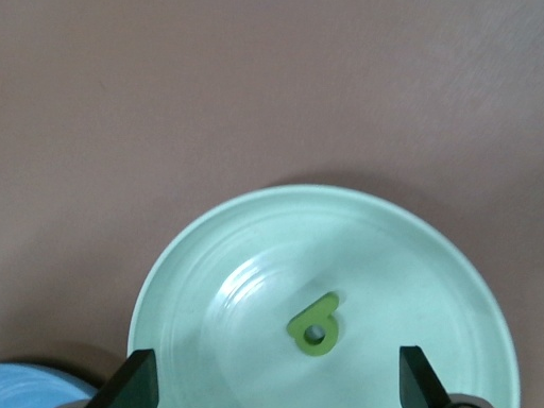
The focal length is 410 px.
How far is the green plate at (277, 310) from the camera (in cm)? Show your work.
True size ≈ 18.6 cm
Edges: (132, 320), (504, 320)
Apparent size = 504 − 132 = 372 px
Depth = focal length × true size ÷ apparent size = 410 × 18.6 ÷ 372 = 20.5 cm
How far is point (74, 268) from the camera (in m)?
0.26
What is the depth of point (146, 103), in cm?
23.9
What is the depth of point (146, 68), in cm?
23.7
